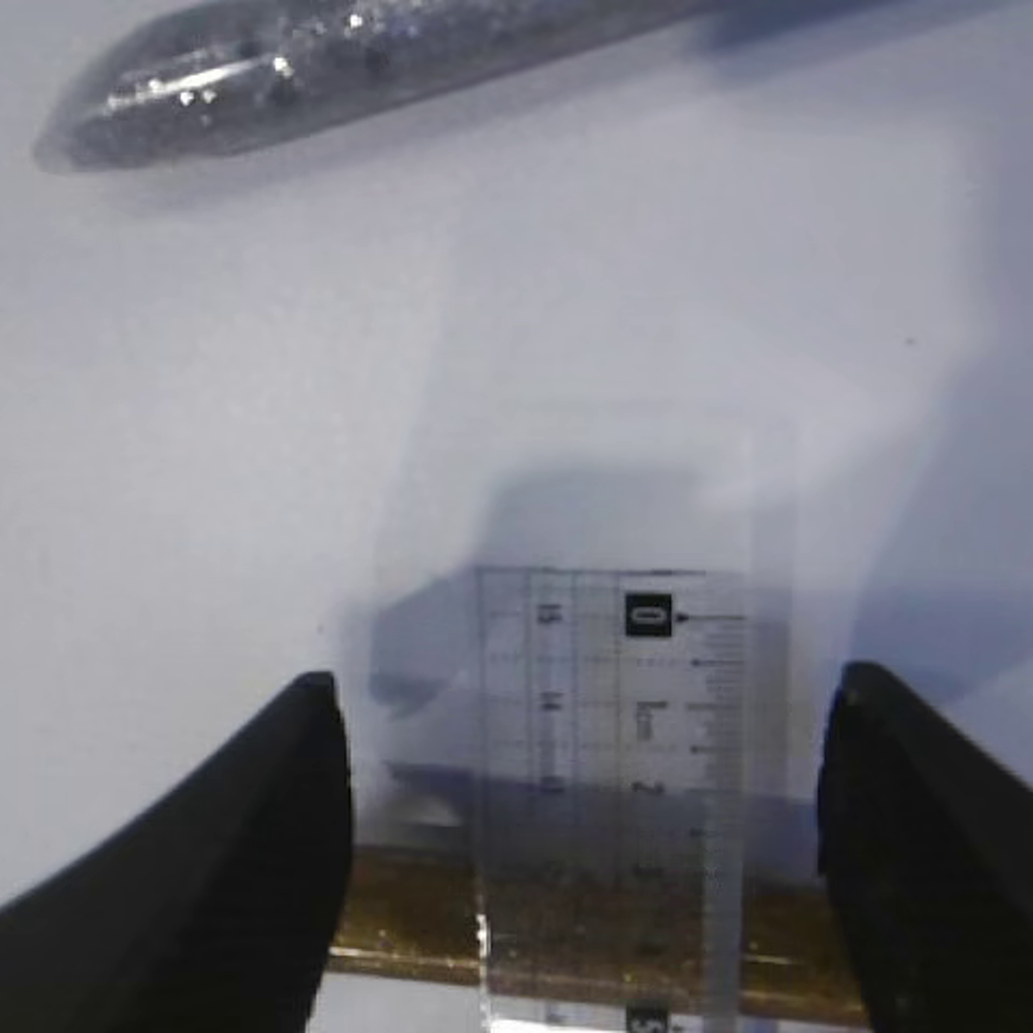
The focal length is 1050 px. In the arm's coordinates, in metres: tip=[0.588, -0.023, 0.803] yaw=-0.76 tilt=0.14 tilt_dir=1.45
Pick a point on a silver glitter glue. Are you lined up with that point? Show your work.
Silver glitter glue: pixel (351, 65)
Going straight down, the gripper lands at: (578, 696)
Offset right in the picture ~ -0.023 m
Offset up in the picture ~ 0.068 m
Picture right, in the arm's axes = (cos(yaw), sin(yaw)) = (cos(-0.76), sin(-0.76)) = (0.725, -0.689)
Picture up, in the arm's axes = (-sin(yaw), cos(yaw)) = (0.689, 0.725)
Move = offset right * picture right + offset up * picture up = -0.023 * (0.725, -0.689) + 0.068 * (0.689, 0.725) = (0.030, 0.065) m
New position = tip + move = (0.588, -0.023) + (0.030, 0.065) = (0.618, 0.042) m
Distance to move = sqrt(0.030**2 + 0.065**2) = 0.072 m
Lined up (within 0.02 m)? 0.072 >= 0.02, so no
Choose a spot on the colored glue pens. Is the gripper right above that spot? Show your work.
Colored glue pens: pixel (545, 915)
Going straight down, the gripper lands at: (578, 696)
Offset right in the picture ~ -0.003 m
Offset up in the picture ~ -0.025 m
Picture right, in the arm's axes = (cos(yaw), sin(yaw)) = (cos(-0.76), sin(-0.76)) = (0.725, -0.689)
Picture up, in the arm's axes = (-sin(yaw), cos(yaw)) = (0.689, 0.725)
Move = offset right * picture right + offset up * picture up = -0.003 * (0.725, -0.689) + (-0.025) * (0.689, 0.725) = (-0.019, -0.016) m
New position = tip + move = (0.588, -0.023) + (-0.019, -0.016) = (0.569, -0.039) m
Distance to move = sqrt((-0.019)**2 + (-0.016)**2) = 0.025 m
Lined up (within 0.02 m)? 0.025 >= 0.02, so no
